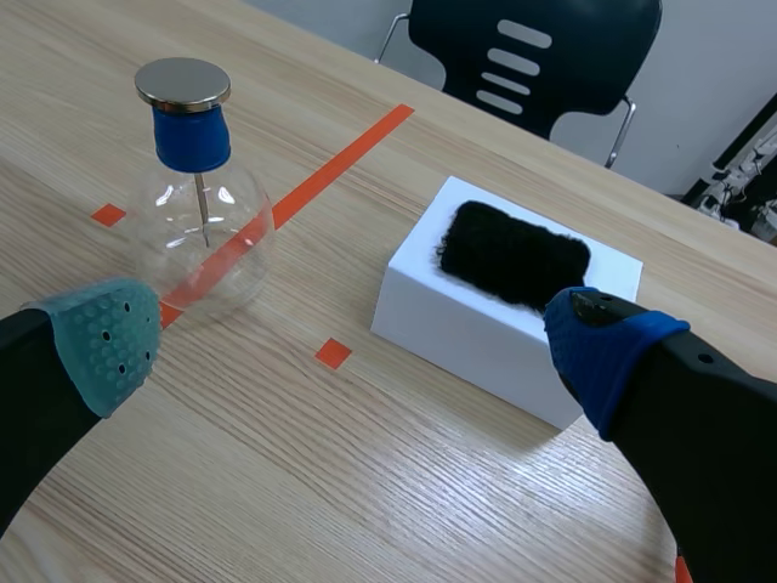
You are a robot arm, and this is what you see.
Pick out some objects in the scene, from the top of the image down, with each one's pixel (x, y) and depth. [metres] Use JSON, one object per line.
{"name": "black chair", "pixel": [527, 63], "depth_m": 0.955}
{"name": "clear glass bottle", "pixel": [202, 221], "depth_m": 0.277}
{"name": "black furry pad", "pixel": [514, 260], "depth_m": 0.303}
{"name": "white box", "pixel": [497, 346], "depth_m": 0.298}

